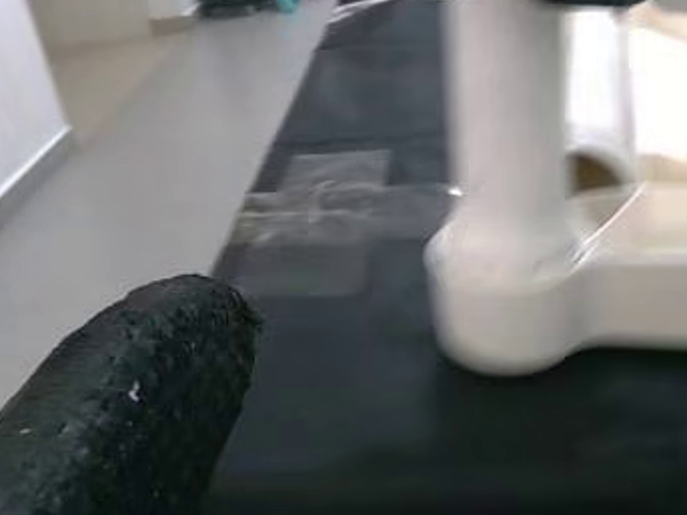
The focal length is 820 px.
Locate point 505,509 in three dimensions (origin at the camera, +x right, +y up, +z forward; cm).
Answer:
(4.5, -7.0, 22.4)

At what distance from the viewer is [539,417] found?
241mm

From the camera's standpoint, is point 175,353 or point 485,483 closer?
point 175,353

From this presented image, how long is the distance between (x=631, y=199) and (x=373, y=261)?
0.108 m

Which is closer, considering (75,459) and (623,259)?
(75,459)

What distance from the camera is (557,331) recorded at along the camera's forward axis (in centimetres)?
25.4

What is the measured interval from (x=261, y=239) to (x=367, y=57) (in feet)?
0.844

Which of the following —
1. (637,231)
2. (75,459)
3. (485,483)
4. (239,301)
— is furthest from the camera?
(637,231)

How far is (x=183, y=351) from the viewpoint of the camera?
0.084 m

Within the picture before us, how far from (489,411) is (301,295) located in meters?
0.098

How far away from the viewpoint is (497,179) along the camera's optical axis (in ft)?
0.780

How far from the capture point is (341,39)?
2.052 feet

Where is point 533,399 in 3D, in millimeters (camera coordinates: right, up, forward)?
(59, -44, 248)

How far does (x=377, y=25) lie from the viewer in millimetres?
645

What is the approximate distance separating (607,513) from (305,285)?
148mm

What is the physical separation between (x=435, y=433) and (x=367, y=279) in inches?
3.63

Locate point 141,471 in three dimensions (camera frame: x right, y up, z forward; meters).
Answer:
(-0.017, -0.018, 0.072)

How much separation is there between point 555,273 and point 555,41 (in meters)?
0.071

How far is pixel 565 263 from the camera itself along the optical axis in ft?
0.812

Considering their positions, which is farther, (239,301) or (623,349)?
(623,349)

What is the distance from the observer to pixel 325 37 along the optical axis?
63.8 centimetres

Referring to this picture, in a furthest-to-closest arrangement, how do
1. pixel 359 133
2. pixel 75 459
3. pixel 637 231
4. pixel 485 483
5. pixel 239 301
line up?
pixel 359 133 → pixel 637 231 → pixel 485 483 → pixel 239 301 → pixel 75 459

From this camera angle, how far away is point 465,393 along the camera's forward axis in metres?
0.255
